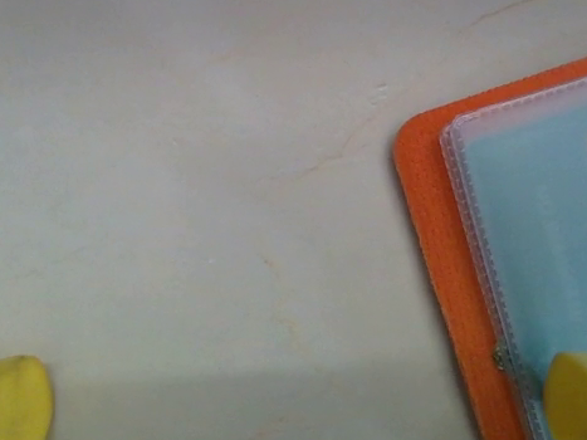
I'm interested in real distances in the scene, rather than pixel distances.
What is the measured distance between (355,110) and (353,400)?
0.192 ft

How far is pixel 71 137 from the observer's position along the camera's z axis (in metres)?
0.094

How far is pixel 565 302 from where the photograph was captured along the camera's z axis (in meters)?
0.100

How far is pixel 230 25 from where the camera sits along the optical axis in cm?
9.6

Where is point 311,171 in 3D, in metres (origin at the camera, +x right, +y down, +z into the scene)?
(0.004, -0.010, 0.099)

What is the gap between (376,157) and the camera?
10.0cm

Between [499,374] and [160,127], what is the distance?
0.277ft

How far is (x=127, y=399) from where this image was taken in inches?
3.83

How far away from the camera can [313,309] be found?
10.0cm

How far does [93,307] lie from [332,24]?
0.073 m

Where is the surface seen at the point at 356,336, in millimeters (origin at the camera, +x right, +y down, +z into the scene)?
(13, 23, 101)

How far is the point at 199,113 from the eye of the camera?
0.315ft

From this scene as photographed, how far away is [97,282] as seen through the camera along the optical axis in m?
0.096

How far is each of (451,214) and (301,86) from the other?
4.0 centimetres

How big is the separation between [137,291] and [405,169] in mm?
58

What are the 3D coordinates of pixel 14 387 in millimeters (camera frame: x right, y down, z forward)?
(-48, 29, 84)

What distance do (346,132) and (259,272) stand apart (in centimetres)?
3.3

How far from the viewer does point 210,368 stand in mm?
99
